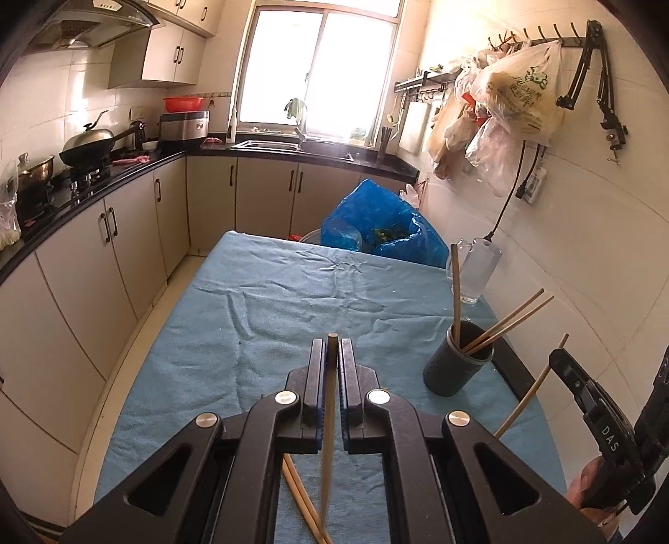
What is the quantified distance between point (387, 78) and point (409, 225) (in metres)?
1.470

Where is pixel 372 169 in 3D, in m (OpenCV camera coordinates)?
(0.236, -0.652, 1.406)

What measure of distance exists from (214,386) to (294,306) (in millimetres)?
209

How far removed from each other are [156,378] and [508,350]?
649 millimetres

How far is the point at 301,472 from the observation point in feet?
0.761

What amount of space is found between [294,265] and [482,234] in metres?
0.674

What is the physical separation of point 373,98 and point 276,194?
3.713ft

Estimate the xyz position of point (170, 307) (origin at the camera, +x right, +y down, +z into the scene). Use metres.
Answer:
(-0.945, 0.160, 1.283)

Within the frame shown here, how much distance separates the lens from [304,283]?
520 mm

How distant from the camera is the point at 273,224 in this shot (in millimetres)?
1588

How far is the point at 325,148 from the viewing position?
1404mm

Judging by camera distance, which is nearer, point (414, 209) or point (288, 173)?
point (414, 209)

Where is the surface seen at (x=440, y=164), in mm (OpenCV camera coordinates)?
(492, -525, 1005)

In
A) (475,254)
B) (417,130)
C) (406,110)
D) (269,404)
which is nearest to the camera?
(269,404)

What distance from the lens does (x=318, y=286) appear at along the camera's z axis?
52.1 centimetres

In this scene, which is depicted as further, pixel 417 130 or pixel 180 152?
pixel 417 130

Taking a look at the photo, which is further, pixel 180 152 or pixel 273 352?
pixel 180 152

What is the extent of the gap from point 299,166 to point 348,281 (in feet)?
3.536

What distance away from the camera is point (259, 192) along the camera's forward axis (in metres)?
1.453

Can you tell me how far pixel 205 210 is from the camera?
150.3 centimetres

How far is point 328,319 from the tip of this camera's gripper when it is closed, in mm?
321

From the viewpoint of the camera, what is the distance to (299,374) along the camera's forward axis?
94 millimetres

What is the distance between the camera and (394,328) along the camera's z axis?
0.462 metres

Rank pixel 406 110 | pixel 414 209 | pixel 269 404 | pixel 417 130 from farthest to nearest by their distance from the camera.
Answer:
pixel 406 110, pixel 417 130, pixel 414 209, pixel 269 404

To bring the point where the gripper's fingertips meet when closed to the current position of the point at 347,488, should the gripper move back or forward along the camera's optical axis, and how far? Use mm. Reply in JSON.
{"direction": "forward", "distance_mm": 92}

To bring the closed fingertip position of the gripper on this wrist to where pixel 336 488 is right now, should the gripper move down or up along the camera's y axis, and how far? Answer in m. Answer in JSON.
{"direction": "down", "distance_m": 0.203}

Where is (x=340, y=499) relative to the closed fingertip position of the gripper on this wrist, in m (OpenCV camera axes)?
(0.010, 0.211, 0.080)
